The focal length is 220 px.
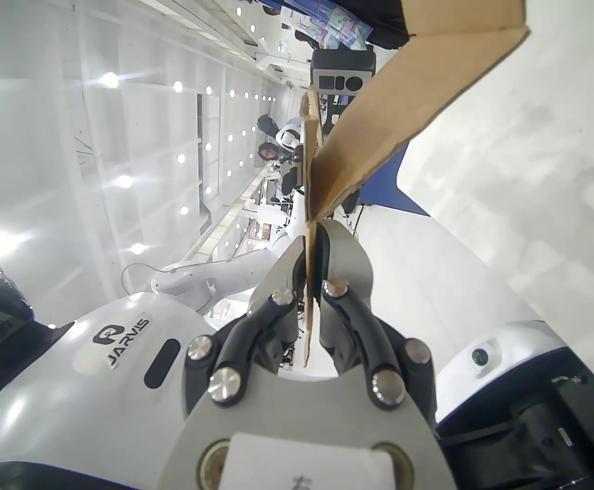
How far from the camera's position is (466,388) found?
65.3 centimetres

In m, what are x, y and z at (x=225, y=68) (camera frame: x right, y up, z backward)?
(-2.305, 4.403, -5.841)

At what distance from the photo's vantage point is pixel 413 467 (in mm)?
43

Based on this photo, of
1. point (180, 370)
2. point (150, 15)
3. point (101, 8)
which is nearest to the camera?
point (180, 370)

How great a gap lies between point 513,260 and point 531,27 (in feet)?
1.169

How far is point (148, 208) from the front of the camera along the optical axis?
14.462ft

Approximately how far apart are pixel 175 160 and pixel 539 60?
5.887m

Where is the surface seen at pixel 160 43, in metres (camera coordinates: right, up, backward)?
(-2.932, 3.613, -3.962)

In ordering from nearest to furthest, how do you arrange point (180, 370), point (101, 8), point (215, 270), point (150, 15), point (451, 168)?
point (180, 370), point (451, 168), point (215, 270), point (101, 8), point (150, 15)

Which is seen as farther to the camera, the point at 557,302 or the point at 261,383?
the point at 557,302

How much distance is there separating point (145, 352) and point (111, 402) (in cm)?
6.1

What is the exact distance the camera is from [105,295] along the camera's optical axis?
3733 mm

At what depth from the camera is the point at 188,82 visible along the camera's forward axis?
190.41 inches

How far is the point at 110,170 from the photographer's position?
3531 millimetres

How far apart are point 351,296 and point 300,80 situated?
819.4 cm

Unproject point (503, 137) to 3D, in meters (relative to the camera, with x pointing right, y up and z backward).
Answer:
(0.296, 0.142, -0.336)

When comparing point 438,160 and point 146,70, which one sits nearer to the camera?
point 438,160

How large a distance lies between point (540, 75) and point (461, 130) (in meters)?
0.146

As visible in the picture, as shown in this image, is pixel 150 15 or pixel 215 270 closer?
pixel 215 270

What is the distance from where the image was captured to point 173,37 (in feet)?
13.814

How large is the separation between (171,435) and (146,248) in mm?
5404

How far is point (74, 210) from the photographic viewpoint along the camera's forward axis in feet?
10.039

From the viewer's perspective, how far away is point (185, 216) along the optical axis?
5453 millimetres
